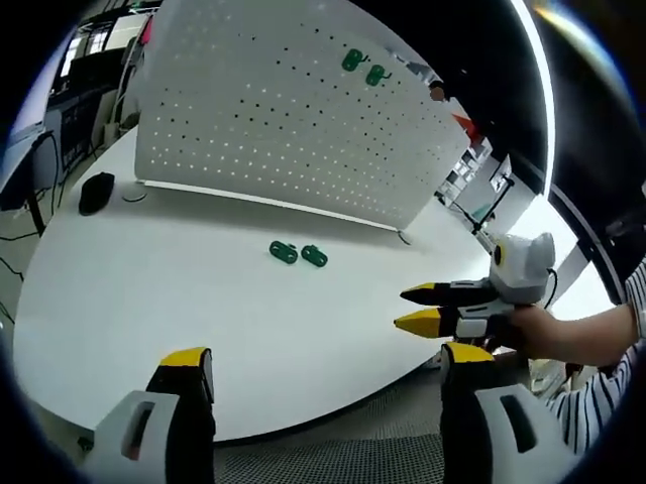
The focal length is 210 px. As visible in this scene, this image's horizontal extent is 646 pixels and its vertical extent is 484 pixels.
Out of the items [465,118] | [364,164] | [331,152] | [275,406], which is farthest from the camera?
[465,118]

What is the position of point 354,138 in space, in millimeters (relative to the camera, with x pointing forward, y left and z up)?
(365, -57, 209)

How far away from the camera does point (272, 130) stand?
30.5 centimetres

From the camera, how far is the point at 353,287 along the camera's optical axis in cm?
35.6

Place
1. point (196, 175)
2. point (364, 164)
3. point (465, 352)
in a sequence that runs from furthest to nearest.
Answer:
point (364, 164) → point (196, 175) → point (465, 352)

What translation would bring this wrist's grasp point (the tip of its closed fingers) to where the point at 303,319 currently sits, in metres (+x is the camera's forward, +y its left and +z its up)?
(0.140, 0.025, -0.040)

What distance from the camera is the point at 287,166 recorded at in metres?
0.367

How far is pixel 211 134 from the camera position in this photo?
0.270 metres

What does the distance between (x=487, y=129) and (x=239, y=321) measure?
201.67 inches

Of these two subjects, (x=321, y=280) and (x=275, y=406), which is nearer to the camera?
(x=275, y=406)

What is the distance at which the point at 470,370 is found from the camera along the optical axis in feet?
0.214

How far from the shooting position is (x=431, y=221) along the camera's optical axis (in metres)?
1.003

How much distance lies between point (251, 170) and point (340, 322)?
29.2 centimetres

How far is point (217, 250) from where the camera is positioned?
273 millimetres

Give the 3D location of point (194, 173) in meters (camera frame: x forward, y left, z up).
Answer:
(0.306, 0.227, 0.131)

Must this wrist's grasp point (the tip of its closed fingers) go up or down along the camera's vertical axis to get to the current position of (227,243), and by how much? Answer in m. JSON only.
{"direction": "up", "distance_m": 0.059}

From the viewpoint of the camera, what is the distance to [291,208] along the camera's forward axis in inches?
17.34

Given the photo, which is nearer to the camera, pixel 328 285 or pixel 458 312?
pixel 458 312

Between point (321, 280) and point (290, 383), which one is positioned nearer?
point (290, 383)

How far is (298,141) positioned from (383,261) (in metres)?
0.305

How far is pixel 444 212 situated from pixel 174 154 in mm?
1751

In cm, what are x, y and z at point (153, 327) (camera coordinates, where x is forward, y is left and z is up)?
(15.8, 17.7, -8.1)

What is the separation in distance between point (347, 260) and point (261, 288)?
188 millimetres

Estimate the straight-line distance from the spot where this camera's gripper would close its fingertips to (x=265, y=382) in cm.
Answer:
12.0

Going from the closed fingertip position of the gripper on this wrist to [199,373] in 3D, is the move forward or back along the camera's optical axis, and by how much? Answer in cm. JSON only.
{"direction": "back", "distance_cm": 5.4}

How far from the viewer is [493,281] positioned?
0.643 feet

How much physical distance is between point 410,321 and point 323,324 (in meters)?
0.122
